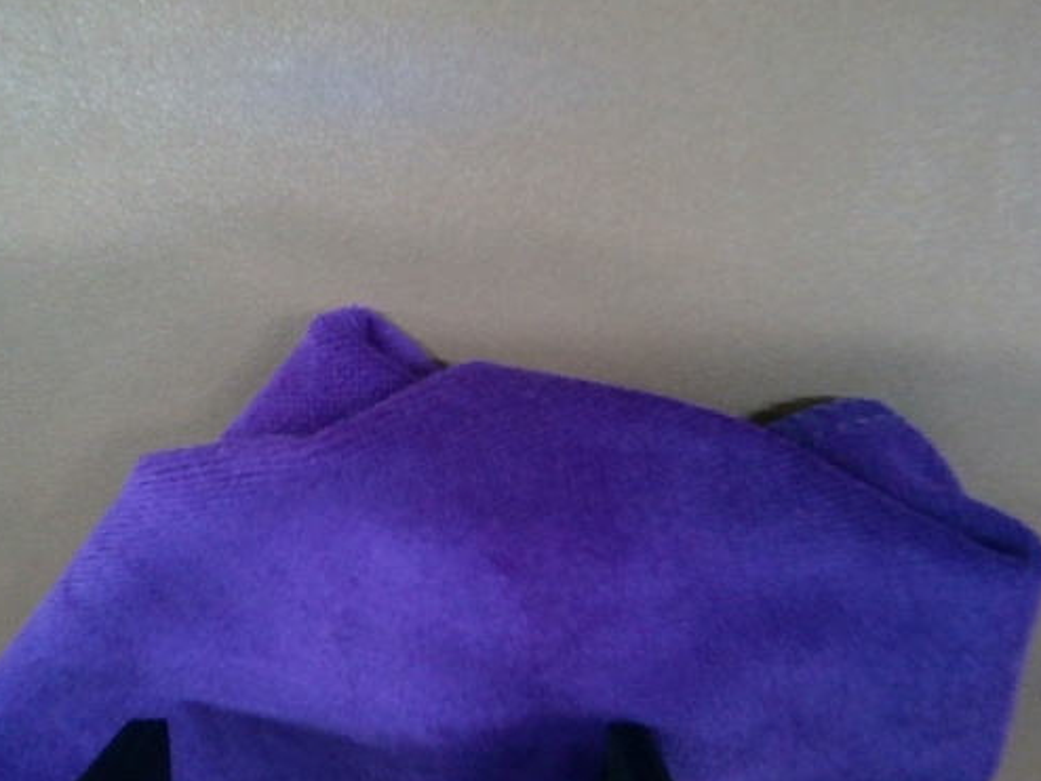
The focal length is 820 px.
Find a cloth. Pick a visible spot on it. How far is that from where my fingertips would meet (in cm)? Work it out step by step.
Where the fingertips would meet: at (394, 748), depth ≈ 16.4 cm
Cloth: at (570, 596), depth ≈ 13.0 cm
Forward = object depth − fingertip depth = 13.0 − 16.4 = -3.4 cm
Right of the fingertips ≈ 3.0 cm
Down from the fingertips ≈ -3.7 cm
Distance = √(forward² + right² + down²) = √((-3.4)² + 3.0² + (-3.7)²) = 5.9 cm
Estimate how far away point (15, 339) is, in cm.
14.6
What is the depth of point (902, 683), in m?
0.131
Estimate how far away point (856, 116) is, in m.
0.131
